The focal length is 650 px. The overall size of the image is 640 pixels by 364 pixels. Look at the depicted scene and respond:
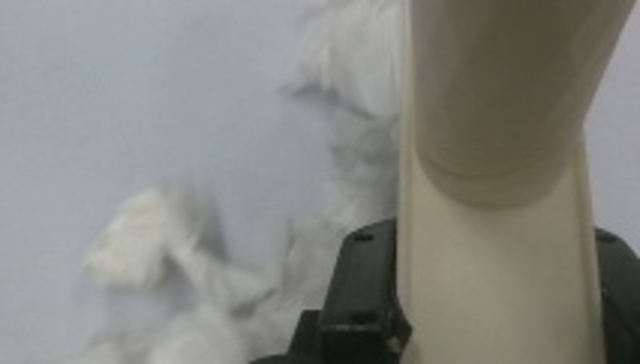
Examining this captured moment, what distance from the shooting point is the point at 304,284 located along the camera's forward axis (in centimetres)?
16.4

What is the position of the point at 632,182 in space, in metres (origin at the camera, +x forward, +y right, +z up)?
(0.193, 0.097, 0.000)

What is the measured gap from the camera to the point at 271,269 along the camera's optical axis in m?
0.165

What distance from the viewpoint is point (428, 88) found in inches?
3.19

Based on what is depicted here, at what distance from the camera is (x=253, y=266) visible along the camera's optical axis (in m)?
0.165

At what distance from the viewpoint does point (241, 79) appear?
19.1 centimetres

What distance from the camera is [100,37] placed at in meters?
0.191

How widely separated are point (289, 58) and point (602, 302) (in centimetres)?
13.3

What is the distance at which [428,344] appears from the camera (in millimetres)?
84

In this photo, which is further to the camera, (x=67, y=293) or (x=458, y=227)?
(x=67, y=293)

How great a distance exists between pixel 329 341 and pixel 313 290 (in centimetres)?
8.4

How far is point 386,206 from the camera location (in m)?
0.176

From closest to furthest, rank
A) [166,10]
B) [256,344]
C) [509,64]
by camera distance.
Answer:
[509,64]
[256,344]
[166,10]

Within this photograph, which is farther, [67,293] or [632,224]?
[632,224]

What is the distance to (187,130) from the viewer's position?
0.594ft

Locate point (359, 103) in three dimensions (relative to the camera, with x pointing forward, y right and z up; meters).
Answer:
(0.191, 0.012, 0.022)

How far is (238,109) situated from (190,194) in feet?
0.094

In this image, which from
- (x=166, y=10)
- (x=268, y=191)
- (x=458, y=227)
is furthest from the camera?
(x=166, y=10)

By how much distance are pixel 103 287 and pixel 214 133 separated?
0.049m

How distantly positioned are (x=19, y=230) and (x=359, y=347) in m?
0.112

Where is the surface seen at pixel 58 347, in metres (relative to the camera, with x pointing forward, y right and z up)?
(0.151, -0.057, -0.037)

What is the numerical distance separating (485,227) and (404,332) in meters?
0.020

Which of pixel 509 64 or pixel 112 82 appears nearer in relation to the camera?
pixel 509 64
